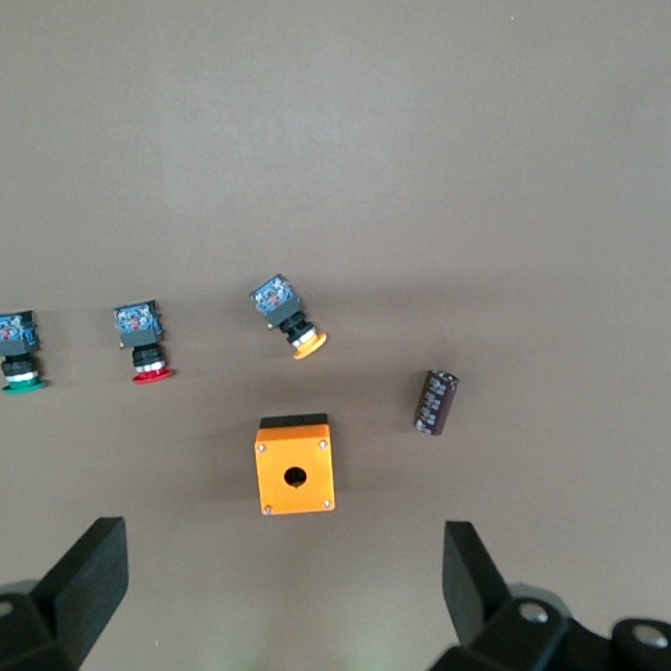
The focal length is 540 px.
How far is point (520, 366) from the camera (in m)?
0.567
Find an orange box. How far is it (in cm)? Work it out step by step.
Location: (292, 446)
Opposite edges: (290, 415), (297, 511)
Apparent size = √((297 − 290)² + (511 − 415)²) = 96 px
Actual size ≈ 9.6 cm
Depth = focal length × actual size ÷ apparent size = 540 × 9.6 ÷ 96 = 54.0 cm
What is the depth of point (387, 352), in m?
0.559
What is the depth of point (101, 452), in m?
0.576
